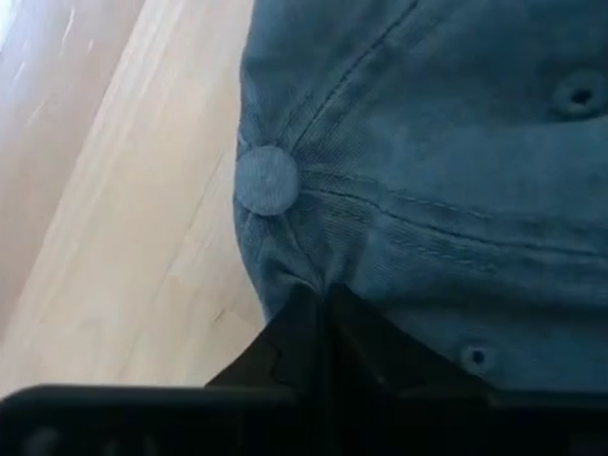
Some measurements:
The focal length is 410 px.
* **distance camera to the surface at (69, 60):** 12 cm
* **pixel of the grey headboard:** No grey headboard visible
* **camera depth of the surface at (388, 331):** 8 cm
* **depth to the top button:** 11 cm
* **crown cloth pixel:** (305, 281)
